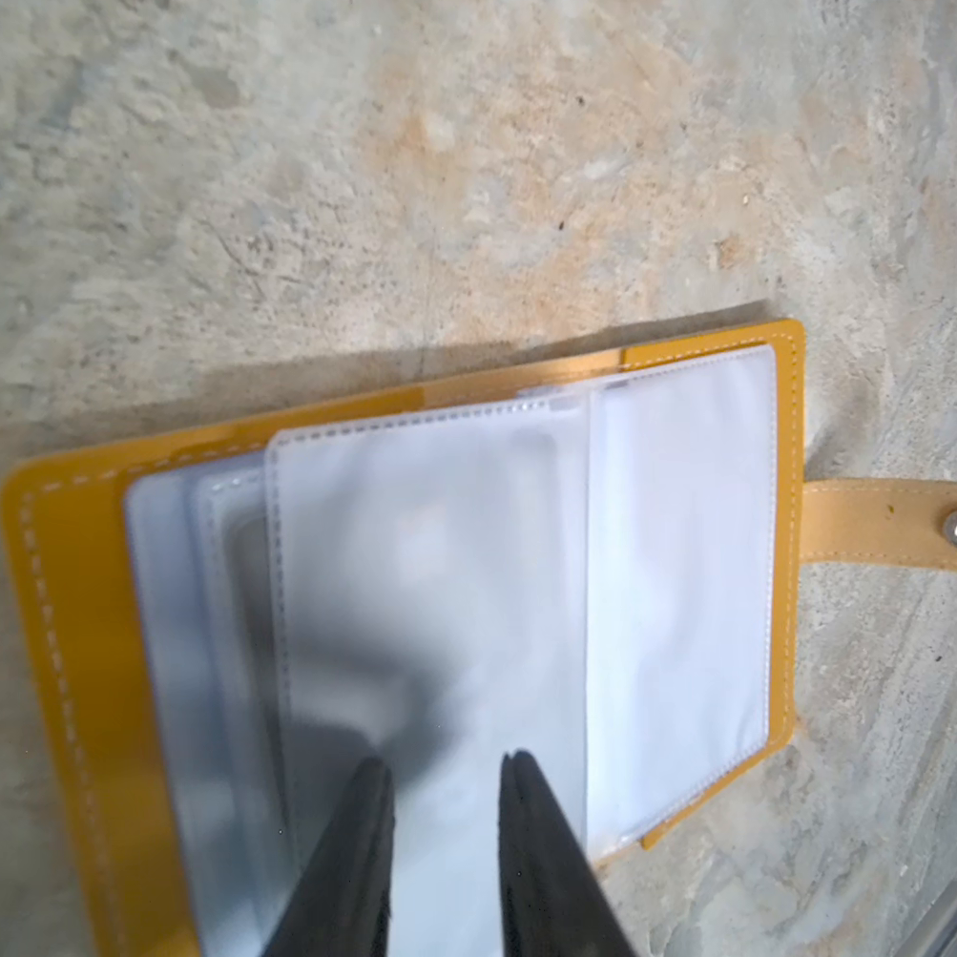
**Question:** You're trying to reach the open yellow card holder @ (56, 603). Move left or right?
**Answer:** left

